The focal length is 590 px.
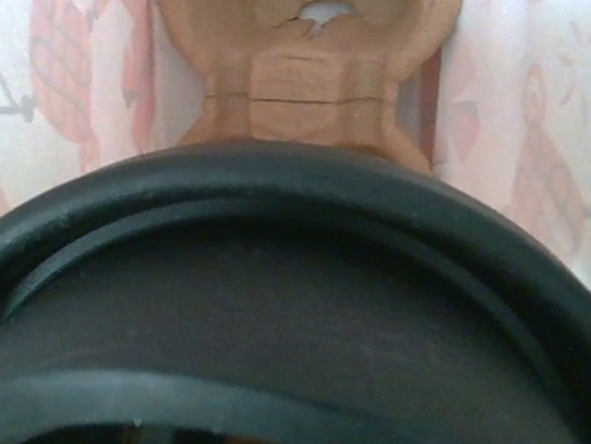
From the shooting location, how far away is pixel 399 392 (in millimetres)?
54

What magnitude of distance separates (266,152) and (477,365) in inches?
1.24

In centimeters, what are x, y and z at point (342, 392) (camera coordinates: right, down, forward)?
(0.4, 1.5, 5.3)

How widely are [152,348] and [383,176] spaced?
31 millimetres

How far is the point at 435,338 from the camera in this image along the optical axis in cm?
6.3

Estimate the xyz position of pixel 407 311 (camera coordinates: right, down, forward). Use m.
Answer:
(0.012, 0.010, 0.065)

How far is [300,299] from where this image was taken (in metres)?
0.062

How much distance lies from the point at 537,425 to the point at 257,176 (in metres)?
0.037

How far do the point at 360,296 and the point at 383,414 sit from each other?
1.5cm

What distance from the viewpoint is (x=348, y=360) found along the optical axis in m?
0.056

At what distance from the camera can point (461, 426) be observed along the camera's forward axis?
0.172 ft

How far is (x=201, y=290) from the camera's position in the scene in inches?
2.48

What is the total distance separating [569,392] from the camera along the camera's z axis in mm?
74

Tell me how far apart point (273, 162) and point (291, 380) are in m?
0.025

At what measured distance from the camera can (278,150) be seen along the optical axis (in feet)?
0.220

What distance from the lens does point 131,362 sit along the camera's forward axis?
0.052m

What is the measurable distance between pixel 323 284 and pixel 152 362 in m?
0.021

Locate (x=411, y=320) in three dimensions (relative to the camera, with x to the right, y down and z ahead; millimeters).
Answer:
(12, 10, 64)
